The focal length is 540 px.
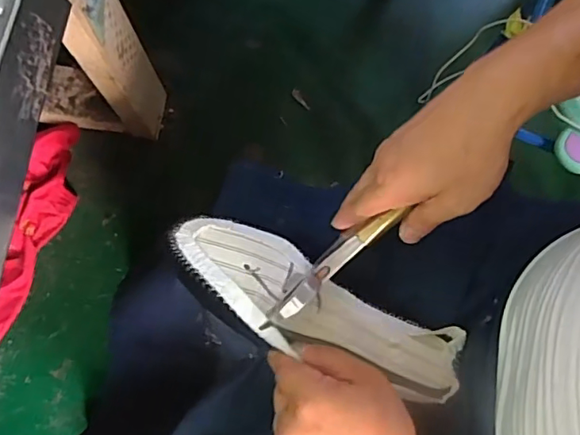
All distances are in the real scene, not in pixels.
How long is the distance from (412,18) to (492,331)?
0.902 m

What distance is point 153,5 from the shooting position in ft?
3.530

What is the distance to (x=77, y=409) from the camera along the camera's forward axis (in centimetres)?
96.4

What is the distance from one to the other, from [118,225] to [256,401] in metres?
0.644

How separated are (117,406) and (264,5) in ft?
2.919

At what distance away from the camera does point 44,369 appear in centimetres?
98.3

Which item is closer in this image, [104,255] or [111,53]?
[111,53]

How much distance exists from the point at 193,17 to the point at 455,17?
0.556 meters

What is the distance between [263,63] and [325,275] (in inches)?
31.56

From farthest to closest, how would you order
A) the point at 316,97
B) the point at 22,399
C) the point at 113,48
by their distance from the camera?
1. the point at 316,97
2. the point at 22,399
3. the point at 113,48

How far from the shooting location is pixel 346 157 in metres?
1.092

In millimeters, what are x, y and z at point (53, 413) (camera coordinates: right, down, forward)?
(-406, 337, 967)

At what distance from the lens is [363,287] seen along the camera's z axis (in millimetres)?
448

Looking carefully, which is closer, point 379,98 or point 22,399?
point 22,399

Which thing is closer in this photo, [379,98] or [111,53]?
[111,53]

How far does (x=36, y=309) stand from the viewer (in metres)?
1.007

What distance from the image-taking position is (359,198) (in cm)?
38.5

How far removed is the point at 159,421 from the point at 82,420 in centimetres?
53.4

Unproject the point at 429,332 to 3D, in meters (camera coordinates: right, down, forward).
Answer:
(0.115, 0.095, 0.438)

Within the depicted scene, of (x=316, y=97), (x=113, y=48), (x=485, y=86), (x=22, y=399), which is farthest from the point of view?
(x=316, y=97)

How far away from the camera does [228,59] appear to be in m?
1.083

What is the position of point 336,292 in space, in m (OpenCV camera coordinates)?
(0.038, 0.061, 0.439)

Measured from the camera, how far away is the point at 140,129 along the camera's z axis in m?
1.003
